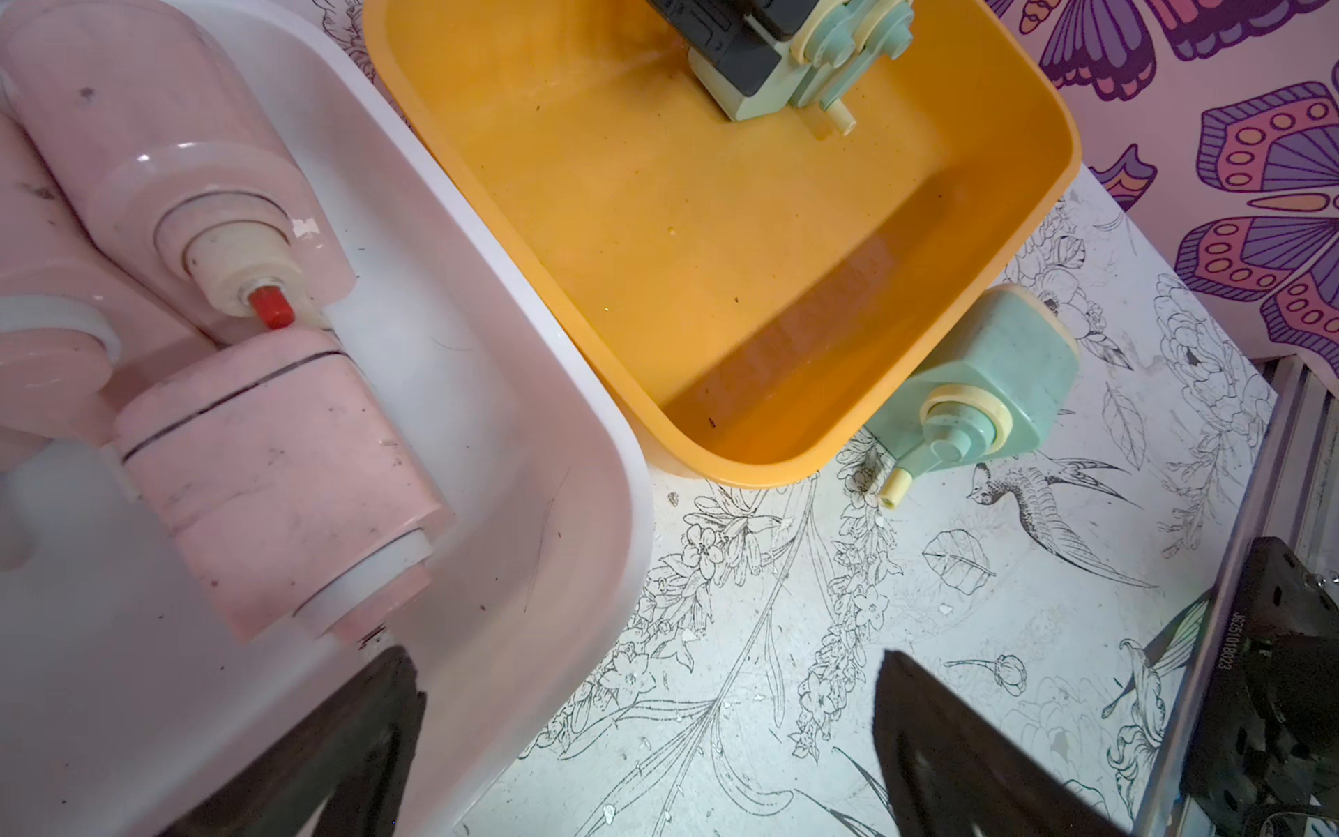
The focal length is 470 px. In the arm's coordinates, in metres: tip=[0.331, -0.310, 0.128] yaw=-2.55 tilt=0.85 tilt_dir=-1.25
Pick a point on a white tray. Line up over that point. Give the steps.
White tray: at (141, 707)
Where the gripper would land: (603, 648)
Error right in the image ≈ -0.140 m
Error up in the image ≈ -0.019 m
Image right, in the arm's axes = (cos(yaw), sin(yaw)) = (cos(-2.55), sin(-2.55)) = (-0.830, -0.558)
Image up, in the arm's axes = (-sin(yaw), cos(yaw)) = (0.558, -0.830)
Move = error right × image right + error up × image up = -0.140 × (-0.830, -0.558) + (-0.019) × (0.558, -0.830) = (0.106, 0.094) m
Target = tip + move = (0.331, -0.310) + (0.106, 0.094) = (0.437, -0.216) m
Distance to move = √(0.106² + 0.094²) = 0.142 m
Already lined up (within 0.02 m)? 0.142 ≥ 0.02, so no
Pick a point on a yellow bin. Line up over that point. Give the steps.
Yellow bin: at (755, 266)
Where the gripper would land: (603, 648)
Error right in the image ≈ 0.097 m
Error up in the image ≈ 0.180 m
Image right, in the arm's axes = (cos(yaw), sin(yaw)) = (cos(-2.55), sin(-2.55)) = (-0.830, -0.558)
Image up, in the arm's axes = (-sin(yaw), cos(yaw)) = (0.558, -0.830)
Move = error right × image right + error up × image up = 0.097 × (-0.830, -0.558) + 0.180 × (0.558, -0.830) = (0.020, -0.204) m
Target = tip + move = (0.331, -0.310) + (0.020, -0.204) = (0.351, -0.514) m
Distance to move = √(0.020² + (-0.204)²) = 0.205 m
Already lined up (within 0.02 m)? 0.205 ≥ 0.02, so no
